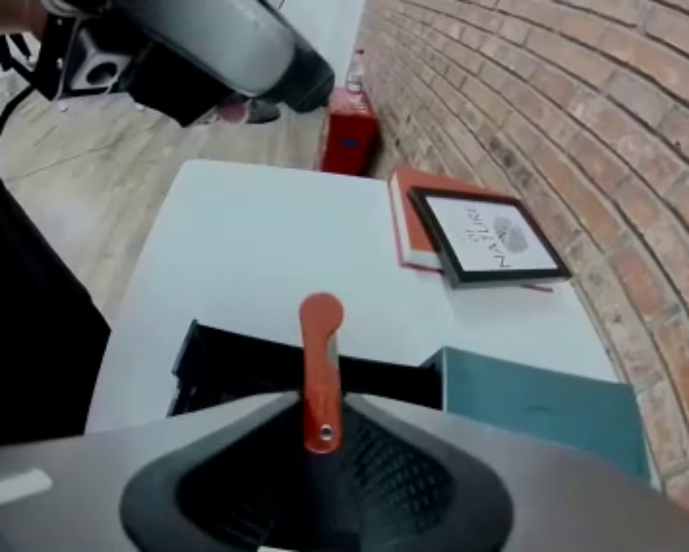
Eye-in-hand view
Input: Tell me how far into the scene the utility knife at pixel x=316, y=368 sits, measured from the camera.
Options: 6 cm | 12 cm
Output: 12 cm
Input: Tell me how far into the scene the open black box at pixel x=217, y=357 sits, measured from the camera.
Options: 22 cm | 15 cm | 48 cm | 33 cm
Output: 22 cm
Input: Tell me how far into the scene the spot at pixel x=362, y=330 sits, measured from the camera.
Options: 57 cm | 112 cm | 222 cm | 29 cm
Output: 29 cm
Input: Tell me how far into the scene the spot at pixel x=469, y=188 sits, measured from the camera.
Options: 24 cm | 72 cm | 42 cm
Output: 42 cm
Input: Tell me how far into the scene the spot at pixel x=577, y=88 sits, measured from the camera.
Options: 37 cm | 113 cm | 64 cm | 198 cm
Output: 37 cm
